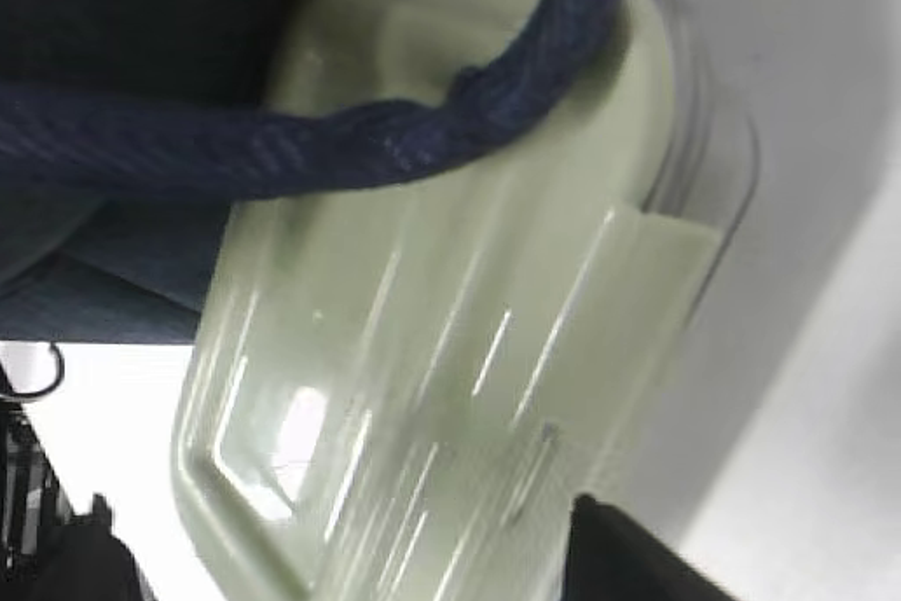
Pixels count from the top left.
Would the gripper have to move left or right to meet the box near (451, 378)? Right.
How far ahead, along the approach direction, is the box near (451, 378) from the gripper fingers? 1.2 in.
